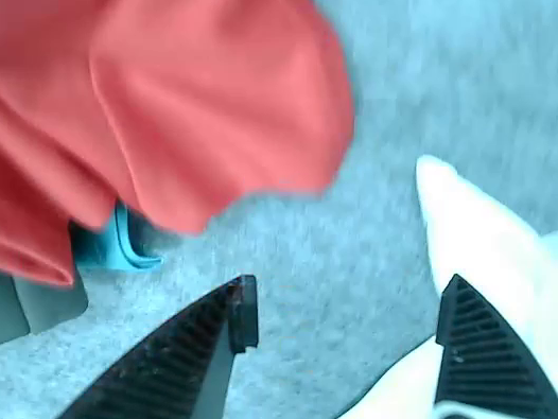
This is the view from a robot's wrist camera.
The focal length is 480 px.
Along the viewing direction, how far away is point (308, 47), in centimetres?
15.1
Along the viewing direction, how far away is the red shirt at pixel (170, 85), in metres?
0.144
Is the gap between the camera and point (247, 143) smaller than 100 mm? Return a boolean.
False
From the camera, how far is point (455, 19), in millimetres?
166
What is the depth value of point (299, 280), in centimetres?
21.4
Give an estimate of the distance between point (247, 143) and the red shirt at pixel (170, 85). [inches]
1.2
